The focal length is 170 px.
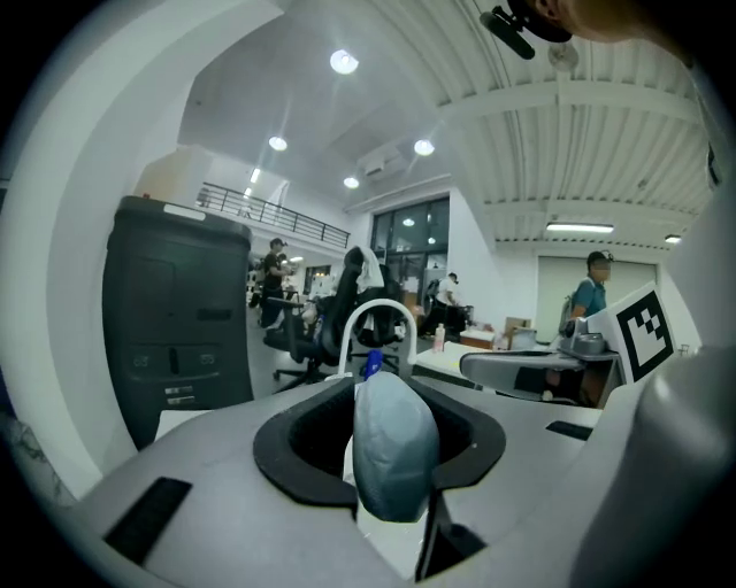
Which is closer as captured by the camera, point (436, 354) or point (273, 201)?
point (436, 354)

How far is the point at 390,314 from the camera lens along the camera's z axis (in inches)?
68.48

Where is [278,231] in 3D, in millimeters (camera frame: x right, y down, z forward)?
(-3143, -2079, 5247)

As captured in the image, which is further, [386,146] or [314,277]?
[314,277]

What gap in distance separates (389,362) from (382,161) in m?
5.169

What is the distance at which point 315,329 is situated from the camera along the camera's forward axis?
3.707 ft

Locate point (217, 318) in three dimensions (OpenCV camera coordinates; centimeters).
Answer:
(-52.6, 8.6, 47.7)

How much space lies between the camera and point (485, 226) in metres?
2.847

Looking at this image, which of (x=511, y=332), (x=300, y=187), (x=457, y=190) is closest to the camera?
(x=511, y=332)

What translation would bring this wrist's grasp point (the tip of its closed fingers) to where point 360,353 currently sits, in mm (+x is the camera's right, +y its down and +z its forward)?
(-155, 643, 1860)

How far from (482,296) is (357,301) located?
13.009 ft

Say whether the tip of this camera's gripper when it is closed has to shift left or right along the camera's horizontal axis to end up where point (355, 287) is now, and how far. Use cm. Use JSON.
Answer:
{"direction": "left", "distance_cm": 12.7}

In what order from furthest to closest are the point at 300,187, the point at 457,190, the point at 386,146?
the point at 300,187, the point at 457,190, the point at 386,146

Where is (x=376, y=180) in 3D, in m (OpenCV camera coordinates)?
(0.119, -3.915, 5.450)

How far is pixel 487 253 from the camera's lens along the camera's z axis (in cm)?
401.8

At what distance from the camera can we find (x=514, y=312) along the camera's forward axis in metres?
3.499

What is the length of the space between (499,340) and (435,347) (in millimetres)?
3249

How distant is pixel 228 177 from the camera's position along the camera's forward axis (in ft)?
12.476

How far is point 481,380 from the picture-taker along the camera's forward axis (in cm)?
13.8

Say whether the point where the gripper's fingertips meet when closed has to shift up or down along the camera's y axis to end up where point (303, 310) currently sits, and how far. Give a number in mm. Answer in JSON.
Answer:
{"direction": "down", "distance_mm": 79}

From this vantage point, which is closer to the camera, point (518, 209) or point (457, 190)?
point (518, 209)

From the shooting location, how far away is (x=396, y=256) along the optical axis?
6181 millimetres

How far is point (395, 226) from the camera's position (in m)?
6.281

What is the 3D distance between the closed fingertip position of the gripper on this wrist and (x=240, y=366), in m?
0.724

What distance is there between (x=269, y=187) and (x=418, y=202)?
16.763ft

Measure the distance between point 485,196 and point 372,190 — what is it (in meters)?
4.672

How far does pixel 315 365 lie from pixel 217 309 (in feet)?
2.998
